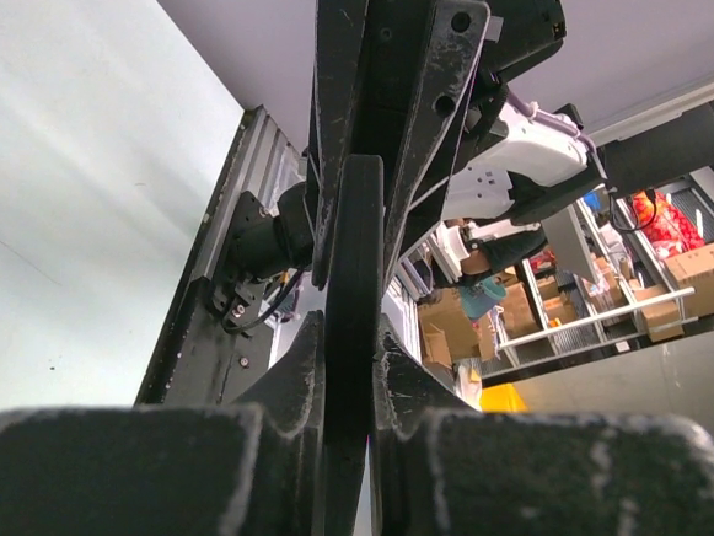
| pixel (x=90, y=19) distance from viewpoint | 49 cm |
| pixel (x=505, y=476) range from camera | 3 cm |
| pixel (x=547, y=366) depth estimate | 431 cm |
| est. distance pixel (x=479, y=167) to pixel (x=547, y=366) | 422 cm |
| pixel (x=331, y=376) observed depth | 9 cm |
